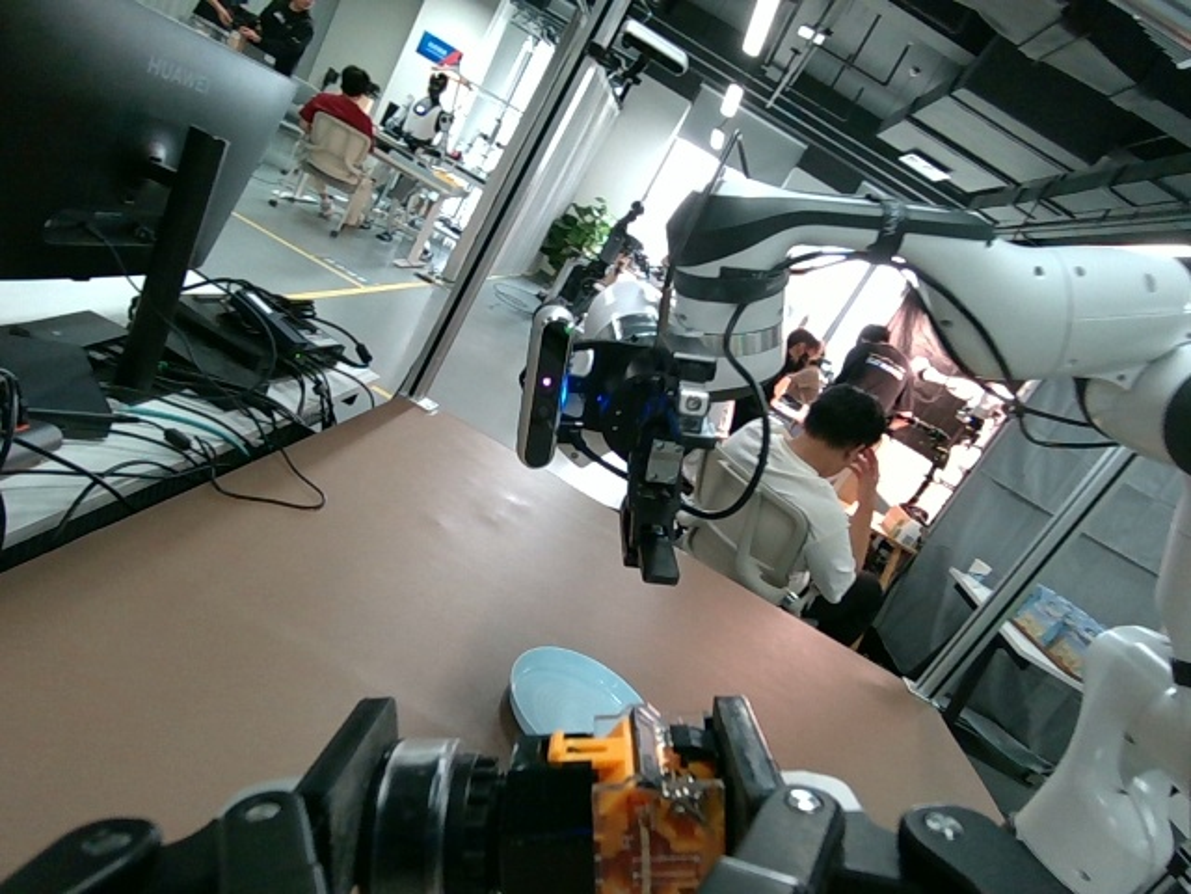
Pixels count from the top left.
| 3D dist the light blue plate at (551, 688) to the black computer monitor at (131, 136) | 0.78m |
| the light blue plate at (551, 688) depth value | 0.82m |
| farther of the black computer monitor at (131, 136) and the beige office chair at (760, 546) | The beige office chair |
